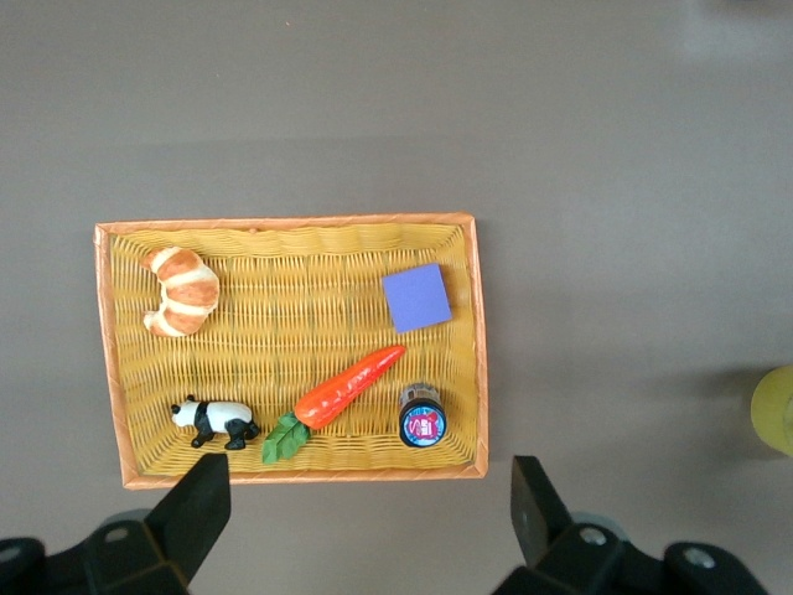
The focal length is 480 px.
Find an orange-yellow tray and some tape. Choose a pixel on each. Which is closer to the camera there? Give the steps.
Orange-yellow tray: pixel (285, 227), depth ~ 50.0 cm
Tape: pixel (775, 409), depth ~ 55.2 cm
Comparison: 50.0 < 55.2
Closer to the camera: orange-yellow tray
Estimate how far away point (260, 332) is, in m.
0.560
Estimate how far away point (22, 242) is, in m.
0.549
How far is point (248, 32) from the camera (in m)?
0.538
